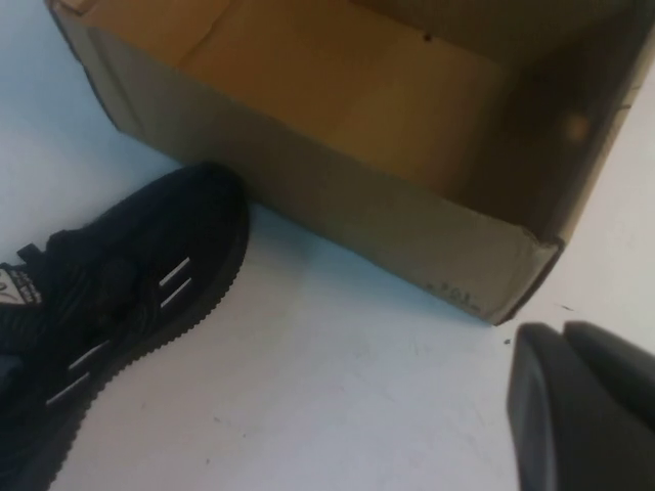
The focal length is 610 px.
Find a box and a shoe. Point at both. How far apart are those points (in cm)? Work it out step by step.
Box: pixel (338, 205), depth ≈ 36.7 cm
Shoe: pixel (124, 287), depth ≈ 34.7 cm
Offset in the image plane ≈ 13.0 cm
Depth offset = 36.7 - 34.7 = 2.0 cm
Total distance = √(offset in the image plane² + depth offset²) = √(13.0² + 2.0²) = 13.2 cm
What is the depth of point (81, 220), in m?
0.441
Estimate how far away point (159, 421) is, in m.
0.379
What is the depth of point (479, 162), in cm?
45.0
